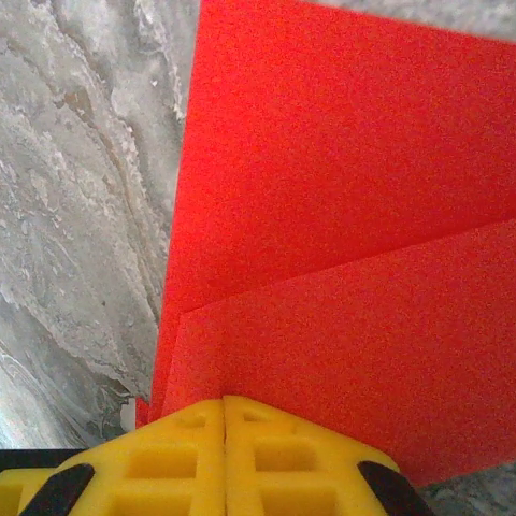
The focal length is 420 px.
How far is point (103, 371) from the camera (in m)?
0.128
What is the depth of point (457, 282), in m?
0.058
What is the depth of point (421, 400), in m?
0.064
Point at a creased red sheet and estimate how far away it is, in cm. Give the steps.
Position in the image: (352, 137)
Endpoints: (355, 437), (408, 23)
Size in the image = sqrt((408 - 355)^2 + (437 - 23)^2) = 417 px
Physical size: about 6.3 cm
Distance from the camera = focal length * physical size / size in the image = 420 * 6.3 / 417 = 6.3 cm
